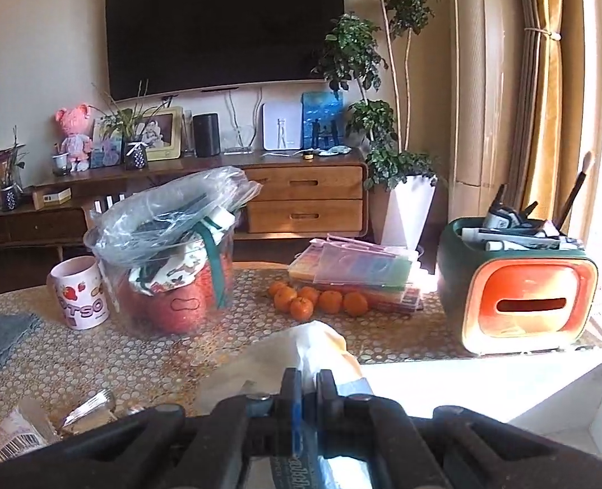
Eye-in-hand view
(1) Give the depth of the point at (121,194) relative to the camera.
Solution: About 203.9 centimetres
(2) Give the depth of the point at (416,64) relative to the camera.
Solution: About 170.9 centimetres
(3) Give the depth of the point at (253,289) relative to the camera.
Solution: About 69.4 centimetres
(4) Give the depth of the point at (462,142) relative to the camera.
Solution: About 166.5 centimetres
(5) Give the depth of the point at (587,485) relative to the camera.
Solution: About 4.7 centimetres
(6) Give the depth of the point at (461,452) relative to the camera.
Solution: About 6.6 centimetres
